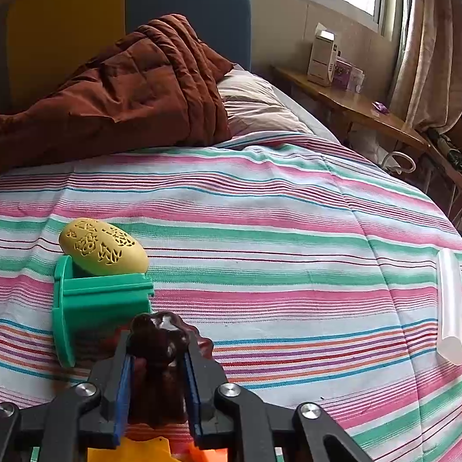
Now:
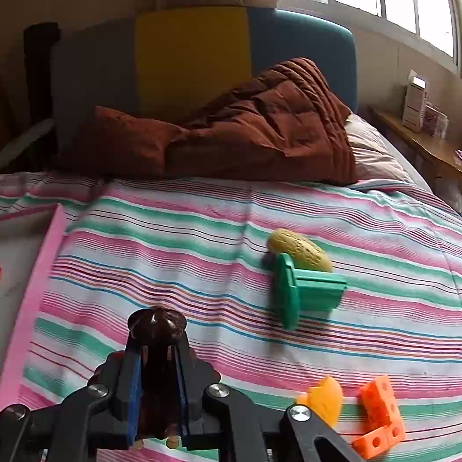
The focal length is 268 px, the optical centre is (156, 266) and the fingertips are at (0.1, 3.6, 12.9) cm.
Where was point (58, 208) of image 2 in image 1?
out of view
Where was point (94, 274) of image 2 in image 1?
out of view
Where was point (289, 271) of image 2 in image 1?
[58, 285]
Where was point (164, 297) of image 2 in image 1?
out of view
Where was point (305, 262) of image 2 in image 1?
[98, 262]
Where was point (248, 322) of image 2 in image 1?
[25, 353]
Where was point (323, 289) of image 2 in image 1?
[101, 306]
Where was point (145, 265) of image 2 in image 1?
out of view
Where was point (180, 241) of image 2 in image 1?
out of view
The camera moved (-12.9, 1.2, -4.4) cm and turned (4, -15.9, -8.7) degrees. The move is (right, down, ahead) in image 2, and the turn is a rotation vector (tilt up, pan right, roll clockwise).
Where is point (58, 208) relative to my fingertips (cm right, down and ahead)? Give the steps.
Match in image 1: out of view, so can't triangulate
Depth: about 30.5 cm
Right of the camera: about -11.9 cm
Down from the camera: about -7.1 cm
From the fingertips = (right, down, depth) - fingertips = (-11.9, -7.1, 30.5) - (0.1, 3.6, 12.9) = (-12.0, -10.7, 17.6) cm
Would the fingertips close on that exact spot? no
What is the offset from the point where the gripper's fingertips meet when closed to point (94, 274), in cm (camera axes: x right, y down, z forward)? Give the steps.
Match in image 1: out of view, so can't triangulate
Depth: about 26.7 cm
Right of the camera: about -6.4 cm
Down from the camera: about 0.8 cm
From the fingertips = (right, down, depth) - fingertips = (-6.4, 0.8, 26.7) - (0.1, 3.6, 12.9) = (-6.5, -2.8, 13.8) cm
Would the fingertips close on that exact spot? no
